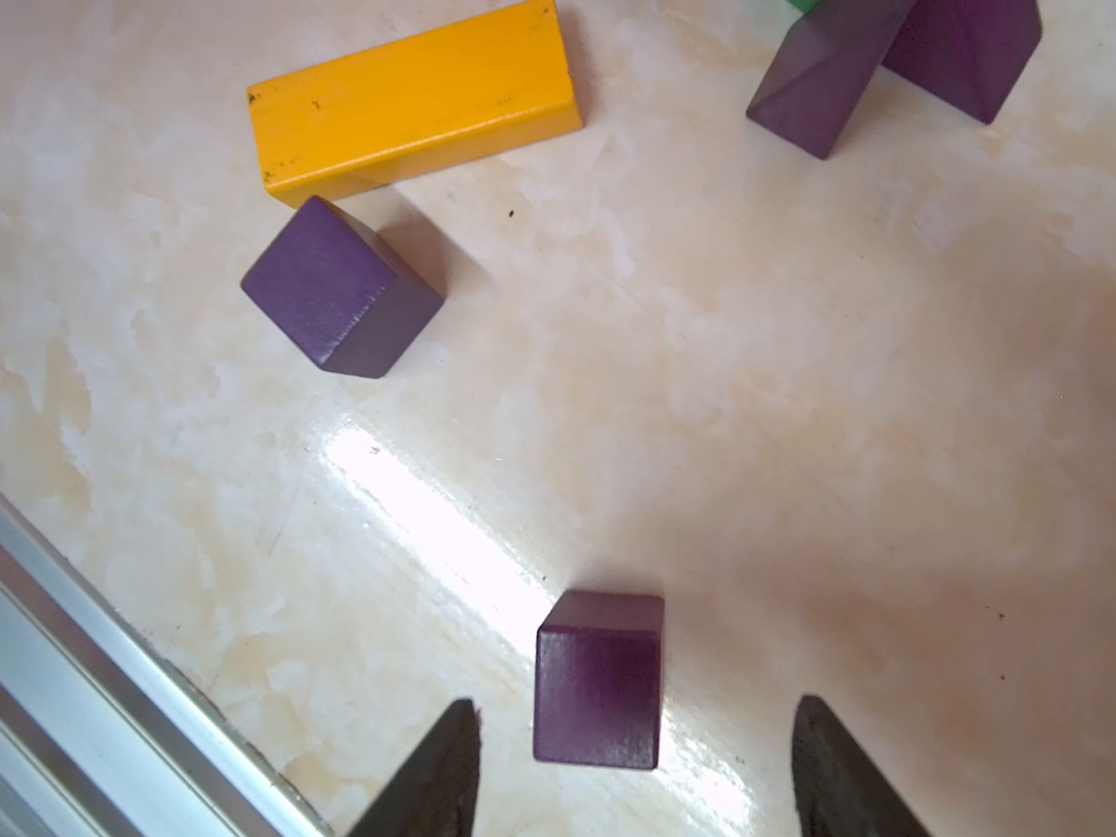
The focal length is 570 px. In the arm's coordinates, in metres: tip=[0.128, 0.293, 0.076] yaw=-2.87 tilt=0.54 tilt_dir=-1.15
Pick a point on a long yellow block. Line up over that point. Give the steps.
Long yellow block: pixel (464, 92)
Going straight down, the gripper lands at: (645, 655)
Gap right in the picture ≈ -0.051 m
Gap up in the picture ≈ 0.135 m
Picture right, in the arm's axes = (cos(yaw), sin(yaw)) = (cos(-2.87), sin(-2.87)) = (-0.963, -0.268)
Picture up, in the arm's axes = (-sin(yaw), cos(yaw)) = (0.268, -0.963)
Move = gap right · picture right + gap up · picture up = -0.051 · (-0.963, -0.268) + 0.135 · (0.268, -0.963) = (0.085, -0.116) m
Goal = tip + move = (0.128, 0.293) + (0.085, -0.116) = (0.213, 0.177) m
Distance to move = √(0.085² + (-0.116)²) = 0.144 m
Already lined up (within 0.02 m)? 0.144 ≥ 0.02, so no
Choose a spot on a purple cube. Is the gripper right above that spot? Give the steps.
Purple cube: pixel (600, 632)
Going straight down, the gripper lands at: (645, 655)
Gap right in the picture ≈ -0.010 m
Gap up in the picture ≈ 0.004 m
Picture right, in the arm's axes = (cos(yaw), sin(yaw)) = (cos(-2.87), sin(-2.87)) = (-0.963, -0.268)
Picture up, in the arm's axes = (-sin(yaw), cos(yaw)) = (0.268, -0.963)
Move = gap right · picture right + gap up · picture up = -0.010 · (-0.963, -0.268) + 0.004 · (0.268, -0.963) = (0.011, -0.001) m
Goal = tip + move = (0.128, 0.293) + (0.011, -0.001) = (0.139, 0.292) m
Distance to move = √(0.011² + (-0.001)²) = 0.011 m
Lined up (within 0.02 m)? 0.011 < 0.02, so yes
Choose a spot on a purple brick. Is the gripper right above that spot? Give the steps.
Purple brick: pixel (967, 38)
Going straight down, the gripper lands at: (645, 655)
Gap right in the picture ≈ 0.078 m
Gap up in the picture ≈ 0.137 m
Picture right, in the arm's axes = (cos(yaw), sin(yaw)) = (cos(-2.87), sin(-2.87)) = (-0.963, -0.268)
Picture up, in the arm's axes = (-sin(yaw), cos(yaw)) = (0.268, -0.963)
Move = gap right · picture right + gap up · picture up = 0.078 · (-0.963, -0.268) + 0.137 · (0.268, -0.963) = (-0.038, -0.153) m
Goal = tip + move = (0.128, 0.293) + (-0.038, -0.153) = (0.090, 0.140) m
Distance to move = √((-0.038)² + (-0.153)²) = 0.158 m
Lined up (within 0.02 m)? 0.158 ≥ 0.02, so no
